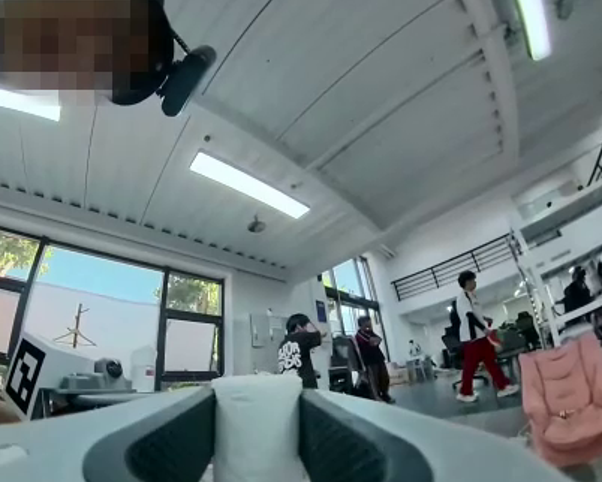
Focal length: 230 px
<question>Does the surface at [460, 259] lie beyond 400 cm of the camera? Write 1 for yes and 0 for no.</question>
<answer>1</answer>
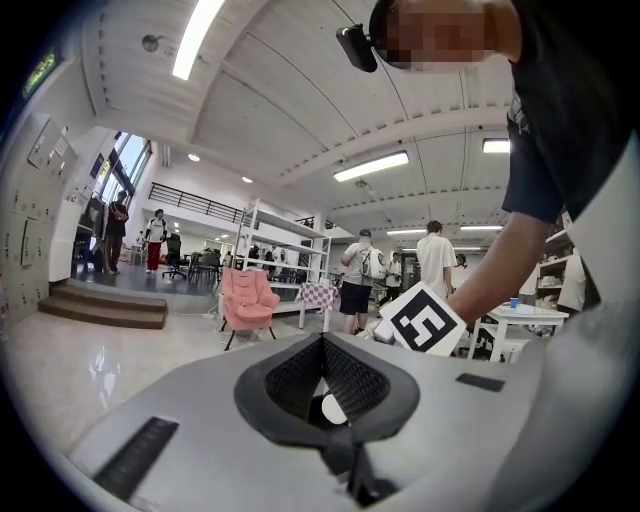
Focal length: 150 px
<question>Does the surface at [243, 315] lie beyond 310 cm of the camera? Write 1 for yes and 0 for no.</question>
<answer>0</answer>
